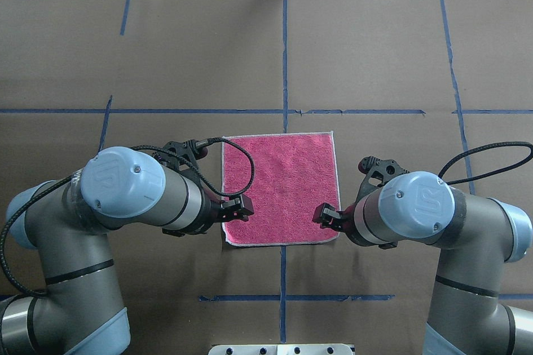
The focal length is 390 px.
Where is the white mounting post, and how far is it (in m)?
(280, 352), 0.690 m
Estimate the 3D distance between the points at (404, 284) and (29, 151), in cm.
83.5
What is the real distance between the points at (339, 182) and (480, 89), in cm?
41.2
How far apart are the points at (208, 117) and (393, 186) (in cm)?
54.3
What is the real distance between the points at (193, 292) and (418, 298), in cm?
43.4
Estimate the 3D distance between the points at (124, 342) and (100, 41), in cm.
75.6
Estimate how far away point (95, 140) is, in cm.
86.2
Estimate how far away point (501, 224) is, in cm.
47.9
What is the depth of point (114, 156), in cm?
42.4
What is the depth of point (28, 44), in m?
0.95
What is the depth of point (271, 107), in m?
0.90
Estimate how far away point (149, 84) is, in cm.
92.2
